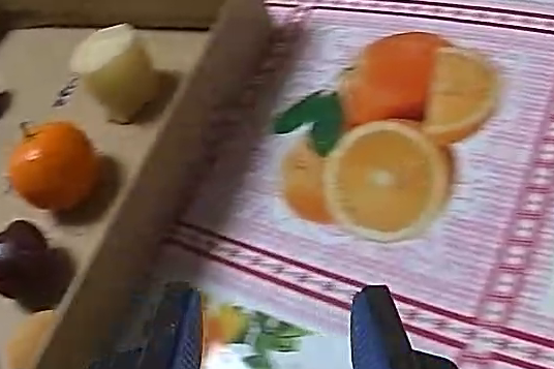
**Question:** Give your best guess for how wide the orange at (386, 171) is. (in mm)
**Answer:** about 43 millimeters

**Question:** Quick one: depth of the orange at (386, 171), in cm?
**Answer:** about 21.2 centimeters

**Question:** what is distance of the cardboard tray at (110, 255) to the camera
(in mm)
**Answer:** about 192 millimeters

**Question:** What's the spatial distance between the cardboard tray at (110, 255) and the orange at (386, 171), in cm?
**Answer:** about 9.4 centimeters

